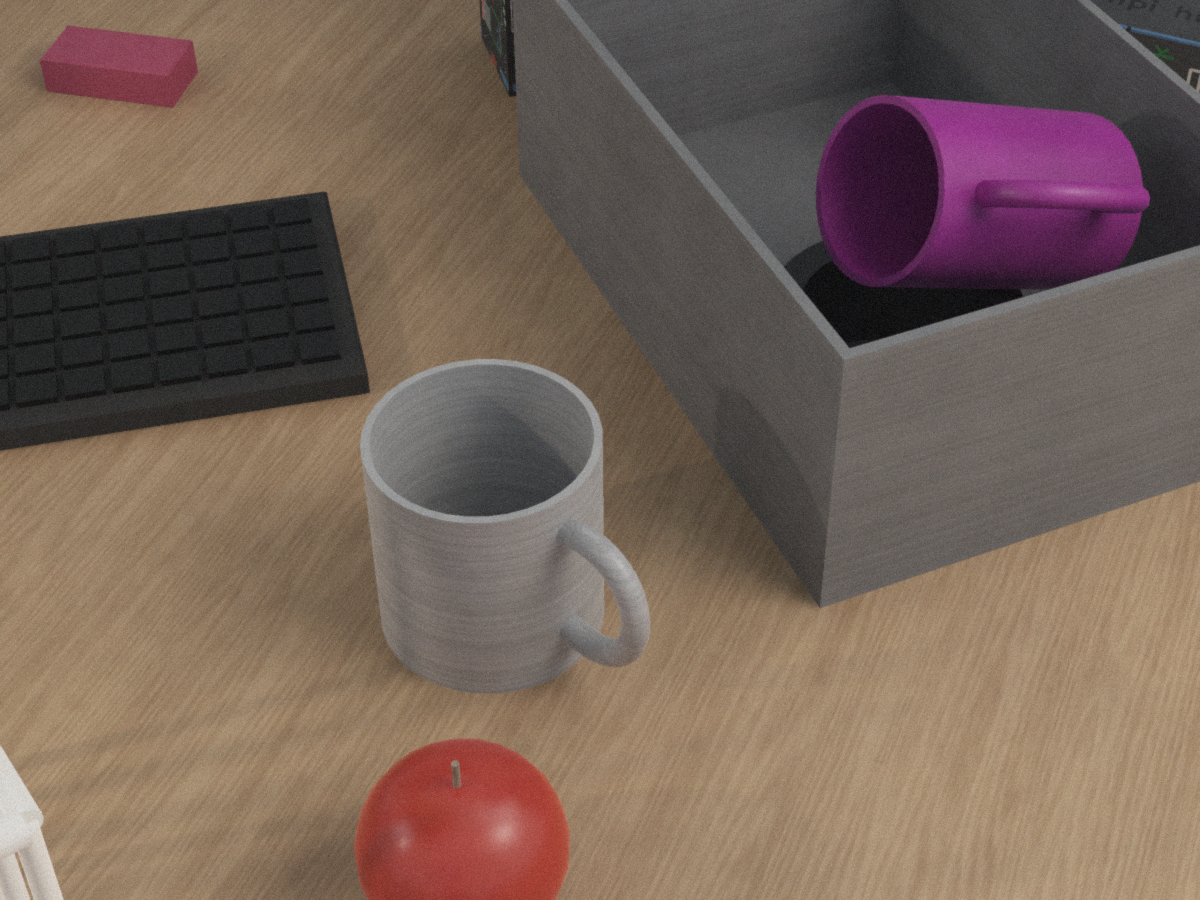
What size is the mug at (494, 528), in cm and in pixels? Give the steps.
Physical span ~ 11.7 cm
Opposite edges: (456, 362), (531, 686)
Span in pixels = sqrt((531 - 456)**2 + (686 - 362)**2) = 333 px
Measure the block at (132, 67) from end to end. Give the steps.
Physical span ~ 7.3 cm
Opposite edges: (43, 56), (195, 75)
Span in pixels = sqrt((195 - 43)**2 + (75 - 56)**2) = 153 px
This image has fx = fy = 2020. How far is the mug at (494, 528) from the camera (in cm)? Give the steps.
Depth = focal length * physical span / span in pixels = 2020 * 11.7 / 333 = 71.0 cm
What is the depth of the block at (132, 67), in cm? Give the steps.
Depth = focal length * physical span / span in pixels = 2020 * 7.3 / 153 = 96.4 cm
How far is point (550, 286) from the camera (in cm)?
88.6
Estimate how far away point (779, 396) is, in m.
0.724
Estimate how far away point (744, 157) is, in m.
0.951
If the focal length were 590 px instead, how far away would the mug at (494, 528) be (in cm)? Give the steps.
Depth = focal length * physical span / span in pixels = 590 * 11.7 / 333 = 20.7 cm
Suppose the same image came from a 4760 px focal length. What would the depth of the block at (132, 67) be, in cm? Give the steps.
Depth = focal length * physical span / span in pixels = 4760 * 7.3 / 153 = 227.1 cm
